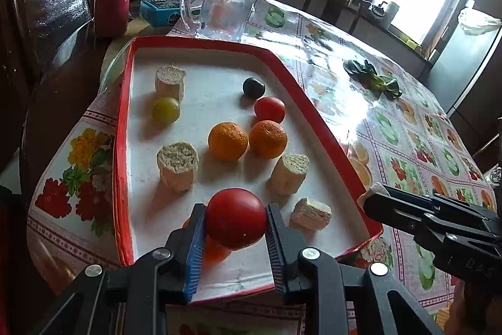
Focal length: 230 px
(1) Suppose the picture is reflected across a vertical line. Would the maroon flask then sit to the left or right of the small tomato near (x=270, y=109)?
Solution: Right
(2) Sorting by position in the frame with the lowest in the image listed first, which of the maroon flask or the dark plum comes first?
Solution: The dark plum
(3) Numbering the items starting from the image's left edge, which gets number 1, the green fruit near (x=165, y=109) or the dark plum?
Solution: The green fruit
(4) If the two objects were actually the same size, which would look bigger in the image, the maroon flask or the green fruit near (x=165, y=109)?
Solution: The green fruit
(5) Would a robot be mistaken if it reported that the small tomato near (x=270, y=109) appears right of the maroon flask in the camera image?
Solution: No
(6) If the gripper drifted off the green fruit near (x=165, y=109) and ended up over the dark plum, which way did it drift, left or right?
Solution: Right
